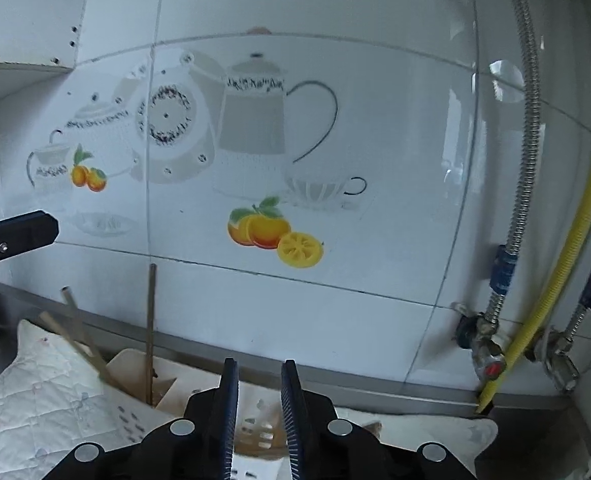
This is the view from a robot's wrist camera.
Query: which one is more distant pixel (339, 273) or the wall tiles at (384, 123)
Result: pixel (339, 273)
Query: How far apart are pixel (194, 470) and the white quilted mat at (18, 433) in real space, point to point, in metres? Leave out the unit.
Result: 0.449
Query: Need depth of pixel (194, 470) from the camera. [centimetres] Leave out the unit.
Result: 5.5
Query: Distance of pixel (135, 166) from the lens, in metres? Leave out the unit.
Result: 0.312
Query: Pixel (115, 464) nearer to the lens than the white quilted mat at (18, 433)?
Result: Yes.
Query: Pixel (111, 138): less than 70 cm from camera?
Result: Yes.
